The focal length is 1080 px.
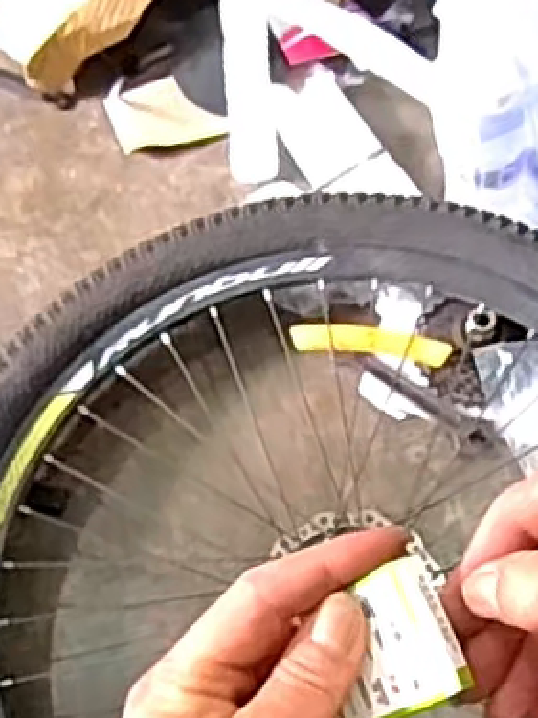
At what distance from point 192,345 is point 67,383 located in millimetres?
122

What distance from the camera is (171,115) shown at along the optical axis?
1.059 meters

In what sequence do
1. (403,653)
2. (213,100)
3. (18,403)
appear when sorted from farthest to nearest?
(213,100), (18,403), (403,653)

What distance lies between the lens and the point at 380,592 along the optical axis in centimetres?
33.4

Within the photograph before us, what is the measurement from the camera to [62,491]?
0.898 m

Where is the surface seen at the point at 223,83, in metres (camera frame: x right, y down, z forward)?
(-0.037, -0.244, 1.024)

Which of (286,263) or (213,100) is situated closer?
(286,263)

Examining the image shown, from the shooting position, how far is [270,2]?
40.95 inches

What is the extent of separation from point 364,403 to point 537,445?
14.7 cm

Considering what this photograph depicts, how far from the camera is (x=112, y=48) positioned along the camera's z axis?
3.498 feet

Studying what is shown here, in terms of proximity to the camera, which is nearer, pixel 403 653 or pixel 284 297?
pixel 403 653

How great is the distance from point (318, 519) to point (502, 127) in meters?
0.325

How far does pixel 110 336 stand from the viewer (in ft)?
2.936

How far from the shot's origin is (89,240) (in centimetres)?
103.3

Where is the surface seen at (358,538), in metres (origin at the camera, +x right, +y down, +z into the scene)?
(0.029, 0.057, 0.339)

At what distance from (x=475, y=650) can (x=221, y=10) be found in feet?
2.677

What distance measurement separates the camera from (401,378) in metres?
0.912

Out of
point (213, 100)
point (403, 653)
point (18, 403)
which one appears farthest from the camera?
point (213, 100)

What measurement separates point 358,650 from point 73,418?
1.926 ft

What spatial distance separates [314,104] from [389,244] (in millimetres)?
195

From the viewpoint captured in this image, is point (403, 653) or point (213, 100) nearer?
point (403, 653)

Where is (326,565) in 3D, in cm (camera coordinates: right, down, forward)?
(1.8, 6.5, 33.6)

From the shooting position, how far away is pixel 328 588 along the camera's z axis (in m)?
0.335
